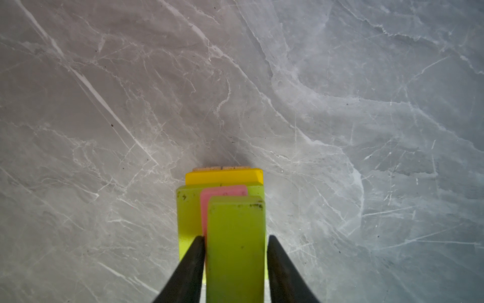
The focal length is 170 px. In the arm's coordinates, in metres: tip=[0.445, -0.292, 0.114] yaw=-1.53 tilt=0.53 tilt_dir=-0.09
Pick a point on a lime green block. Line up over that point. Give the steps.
Lime green block: pixel (236, 218)
Spot straight below the gripper: (234, 246)
Error right in the picture ≈ 0.001 m
Error up in the picture ≈ 0.018 m
Picture right, in the arm's axes = (cos(yaw), sin(yaw)) = (cos(-1.53), sin(-1.53)) = (0.041, -0.999)
Picture up, in the arm's axes = (-sin(yaw), cos(yaw)) = (0.999, 0.041)
Move = error right · picture right + error up · picture up = 0.001 · (0.041, -0.999) + 0.018 · (0.999, 0.041) = (0.018, 0.000) m
Goal = tip + move = (0.445, -0.292) + (0.018, 0.000) = (0.463, -0.292) m
Distance to move = √(0.018² + 0.000²) = 0.018 m
Already lined up (within 0.02 m)? 0.018 < 0.02, so yes
